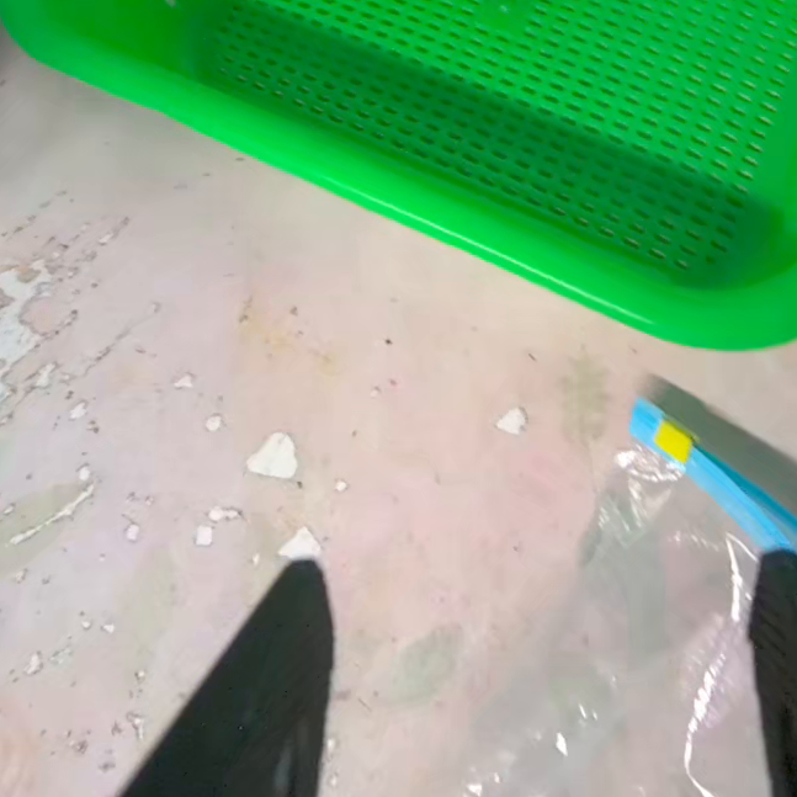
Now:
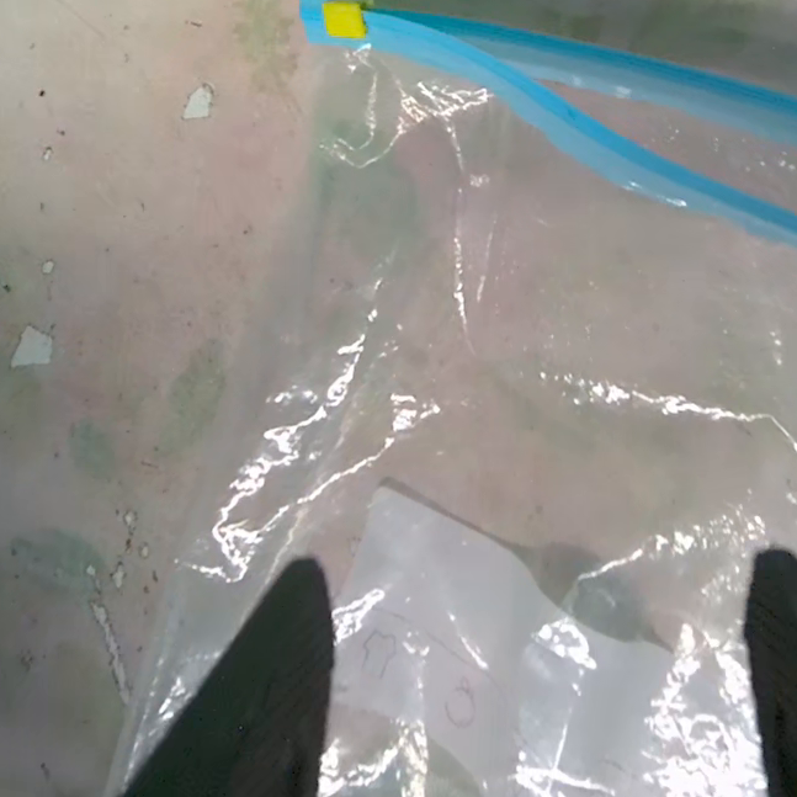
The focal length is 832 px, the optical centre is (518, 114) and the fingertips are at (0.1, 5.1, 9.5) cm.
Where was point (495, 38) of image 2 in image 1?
[780, 516]
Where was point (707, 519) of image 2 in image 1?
out of view
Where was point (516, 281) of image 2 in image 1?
[728, 716]
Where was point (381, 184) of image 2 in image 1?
[638, 569]
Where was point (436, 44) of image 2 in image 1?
[733, 496]
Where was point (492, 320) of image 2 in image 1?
[699, 740]
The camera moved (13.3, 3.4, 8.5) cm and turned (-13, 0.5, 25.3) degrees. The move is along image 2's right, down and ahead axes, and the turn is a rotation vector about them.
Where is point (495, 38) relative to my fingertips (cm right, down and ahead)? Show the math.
In image 1: (780, 516)
Lens distortion: small
Corrected for the turn = (780, 516) rotated by (13, -0.5, -25.3) degrees = (854, 173)
Shift in x = 854 - 495 = 359 px
Pixels from centre = 854 - 518 = 336 px
Depth = (focal length * move right - pixels from centre * move ahead) / shift = (832 * 13.3 - 336 * 8.5) / 359 = (11065.6 - 2856) / 359 = 8209.6 / 359 = 22.9 cm
Right of the camera ~ -0.6 cm
Down from the camera ~ -1.9 cm
Offset = (right, down, depth) - fingertips = (-0.6, -1.9, 22.9) - (0.1, 5.1, 9.5) = (-0.7, -7.0, 13.4) cm
Is that point where the fingertips would close? no
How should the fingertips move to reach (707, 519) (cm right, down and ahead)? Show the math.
In image 1: out of view, so can't triangulate
Estimated depth ~ 21.5 cm
Right of the camera ~ 4.9 cm
Down from the camera ~ 9.7 cm
Offset = (right, down, depth) - fingertips = (4.9, 9.7, 21.5) - (0.1, 5.1, 9.5) = (4.8, 4.6, 12.0) cm
Is that point where the fingertips would close? no
